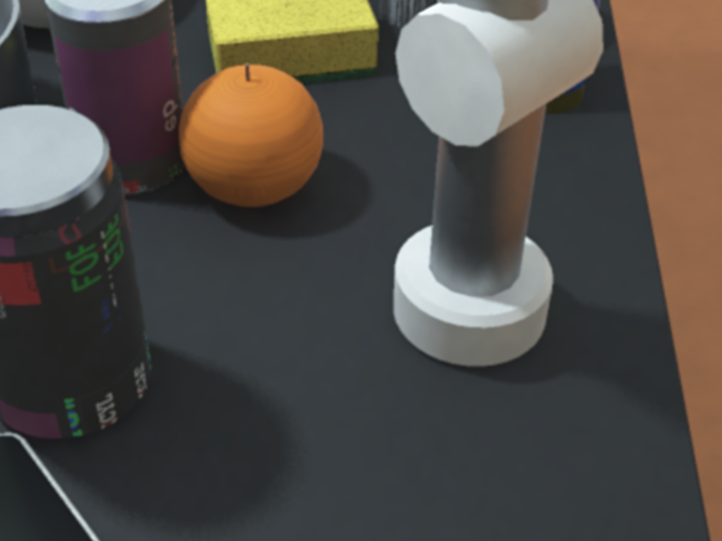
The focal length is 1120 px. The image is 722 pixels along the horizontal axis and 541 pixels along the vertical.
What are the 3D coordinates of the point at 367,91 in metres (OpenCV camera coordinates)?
(0.004, -0.116, 0.722)

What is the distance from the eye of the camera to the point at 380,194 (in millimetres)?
647

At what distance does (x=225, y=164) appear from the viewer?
59.1cm

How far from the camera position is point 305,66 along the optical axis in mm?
718

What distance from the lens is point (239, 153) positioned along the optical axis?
586 mm

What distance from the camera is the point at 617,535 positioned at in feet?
1.594

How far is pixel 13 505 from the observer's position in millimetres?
479

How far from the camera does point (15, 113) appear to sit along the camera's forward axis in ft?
1.521

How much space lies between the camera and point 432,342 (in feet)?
1.790

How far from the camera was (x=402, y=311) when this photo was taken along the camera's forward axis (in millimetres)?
554
